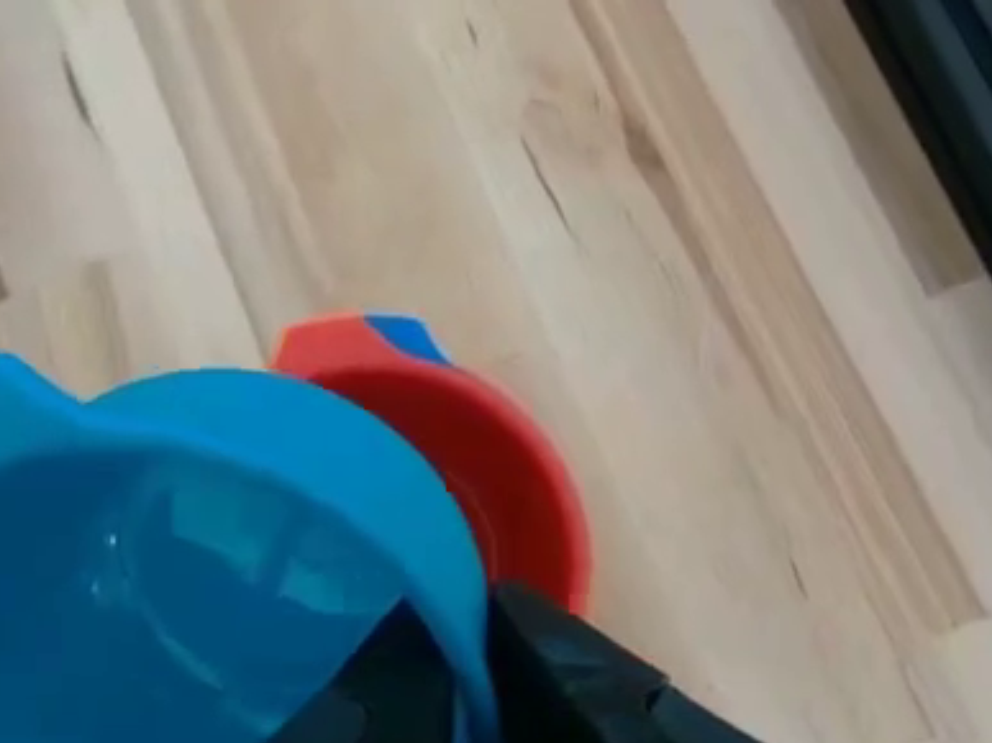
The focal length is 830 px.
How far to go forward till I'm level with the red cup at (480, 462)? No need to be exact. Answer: 57mm in the pointing direction.
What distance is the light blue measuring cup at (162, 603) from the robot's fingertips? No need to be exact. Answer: It's 46mm.
